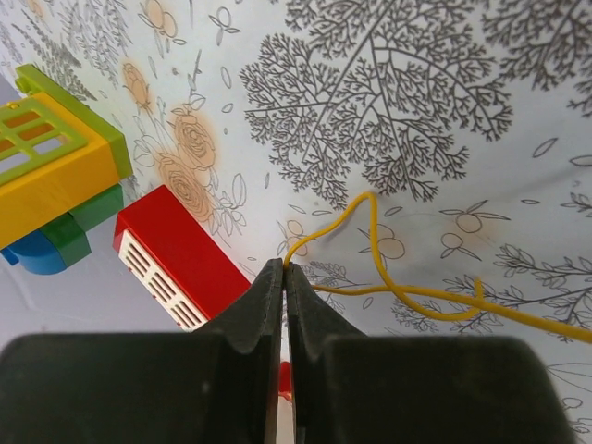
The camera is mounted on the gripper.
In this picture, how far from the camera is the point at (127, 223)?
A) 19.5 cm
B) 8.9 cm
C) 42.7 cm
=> A) 19.5 cm
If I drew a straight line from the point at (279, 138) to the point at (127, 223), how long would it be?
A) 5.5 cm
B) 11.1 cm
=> B) 11.1 cm
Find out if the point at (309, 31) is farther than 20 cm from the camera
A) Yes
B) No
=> B) No
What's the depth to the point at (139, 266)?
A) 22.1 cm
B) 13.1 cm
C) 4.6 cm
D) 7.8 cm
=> A) 22.1 cm
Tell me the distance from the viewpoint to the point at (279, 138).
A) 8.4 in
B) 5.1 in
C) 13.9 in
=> B) 5.1 in
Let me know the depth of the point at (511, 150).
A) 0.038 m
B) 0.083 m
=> B) 0.083 m
